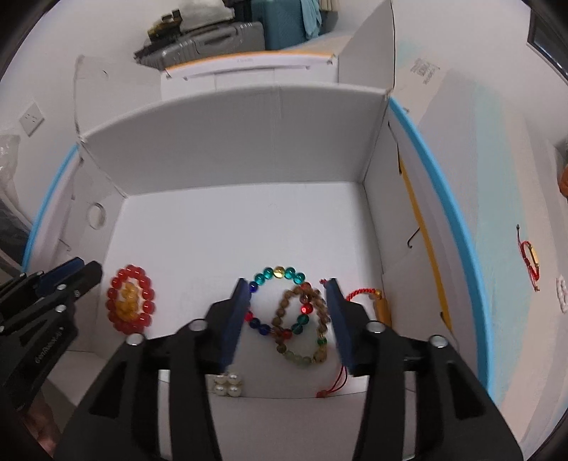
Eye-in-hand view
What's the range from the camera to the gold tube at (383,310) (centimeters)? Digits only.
17.3
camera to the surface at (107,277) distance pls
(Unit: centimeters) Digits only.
19.4
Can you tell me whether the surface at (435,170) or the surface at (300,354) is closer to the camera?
surface at (435,170)
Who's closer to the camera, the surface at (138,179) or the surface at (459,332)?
surface at (459,332)
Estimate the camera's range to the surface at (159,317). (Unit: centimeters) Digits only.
17.6
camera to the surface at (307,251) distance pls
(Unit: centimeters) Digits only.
20.7
